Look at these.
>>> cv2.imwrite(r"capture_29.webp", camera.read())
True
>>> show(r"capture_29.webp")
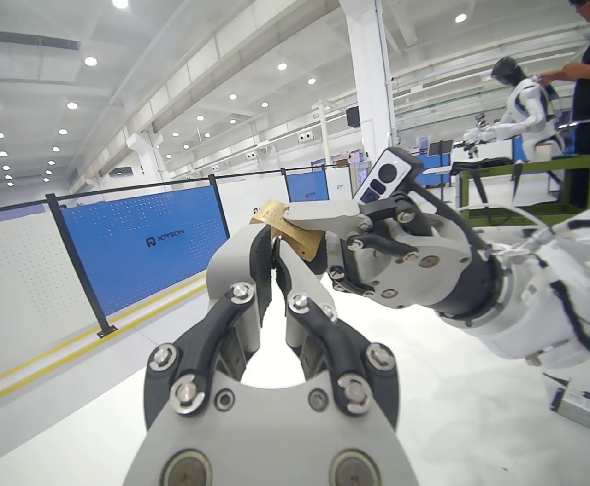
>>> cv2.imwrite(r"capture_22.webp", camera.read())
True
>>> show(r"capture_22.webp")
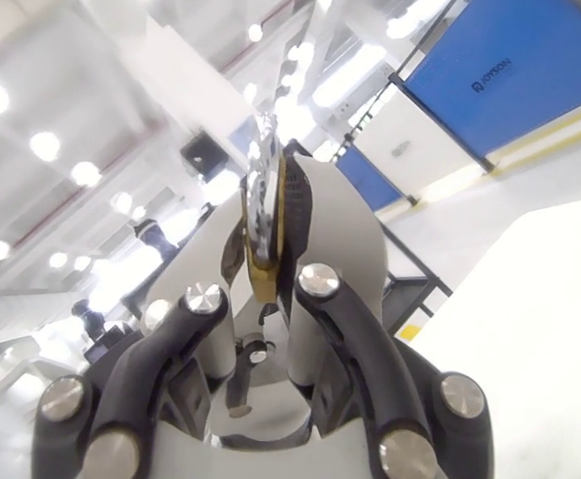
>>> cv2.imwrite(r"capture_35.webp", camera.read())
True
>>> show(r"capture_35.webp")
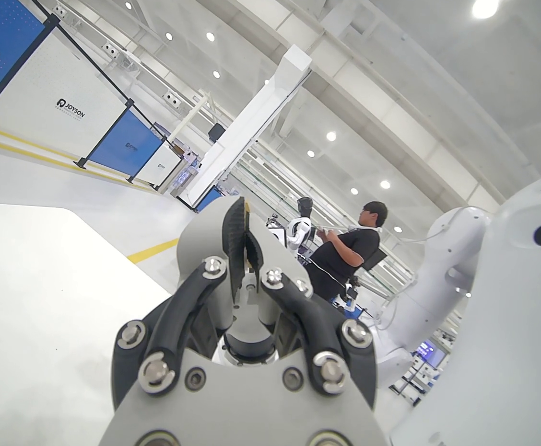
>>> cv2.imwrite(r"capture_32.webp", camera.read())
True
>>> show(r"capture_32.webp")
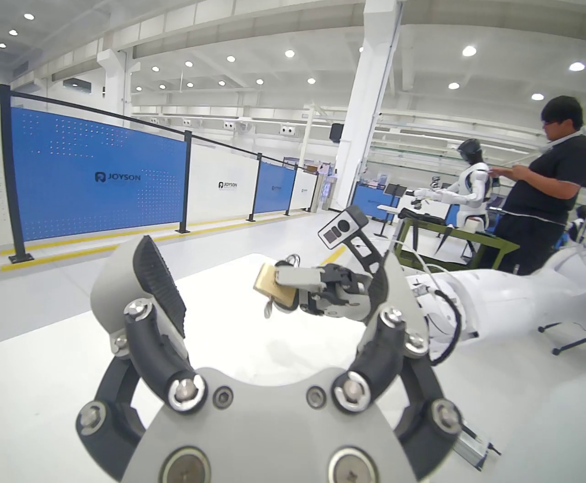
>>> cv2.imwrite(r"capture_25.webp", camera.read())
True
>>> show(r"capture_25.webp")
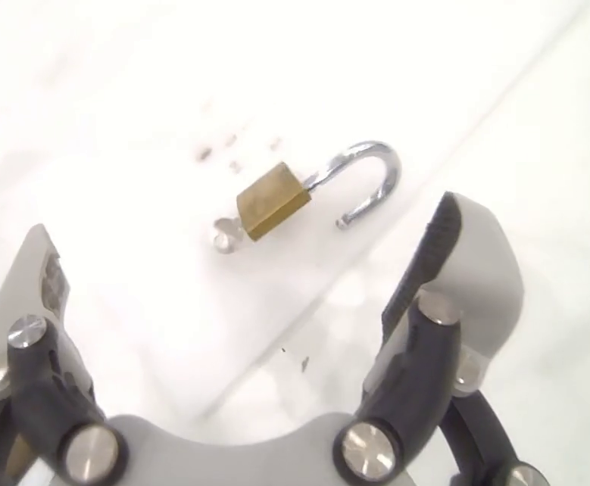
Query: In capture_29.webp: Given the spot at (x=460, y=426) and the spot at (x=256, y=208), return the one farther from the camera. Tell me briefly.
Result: The spot at (x=256, y=208), it's more distant.
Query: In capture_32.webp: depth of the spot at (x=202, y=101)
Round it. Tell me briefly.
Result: 25 feet, roughly.
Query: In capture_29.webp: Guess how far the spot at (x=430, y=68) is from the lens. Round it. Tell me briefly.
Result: Estimated at 14 feet.
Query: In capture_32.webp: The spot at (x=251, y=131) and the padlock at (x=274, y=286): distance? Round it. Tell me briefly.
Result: Approximately 26 feet.
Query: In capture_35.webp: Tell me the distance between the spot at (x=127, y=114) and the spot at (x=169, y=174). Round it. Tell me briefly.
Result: It's about 8 feet.
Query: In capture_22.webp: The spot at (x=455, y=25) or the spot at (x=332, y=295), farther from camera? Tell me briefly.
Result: The spot at (x=455, y=25).
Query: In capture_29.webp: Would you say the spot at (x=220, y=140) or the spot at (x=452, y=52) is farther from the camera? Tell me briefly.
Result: The spot at (x=220, y=140) is the more distant one.
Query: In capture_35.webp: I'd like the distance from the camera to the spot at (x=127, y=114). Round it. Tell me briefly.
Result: 10 feet.
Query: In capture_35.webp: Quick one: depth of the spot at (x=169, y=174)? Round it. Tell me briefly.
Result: 17 feet or so.
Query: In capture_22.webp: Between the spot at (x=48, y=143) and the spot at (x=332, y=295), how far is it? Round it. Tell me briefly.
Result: My estimate is 16 feet.
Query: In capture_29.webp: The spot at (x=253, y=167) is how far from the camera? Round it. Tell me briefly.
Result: Somewhere near 22 feet.
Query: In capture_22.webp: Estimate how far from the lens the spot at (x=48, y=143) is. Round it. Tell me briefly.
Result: Roughly 13 feet.
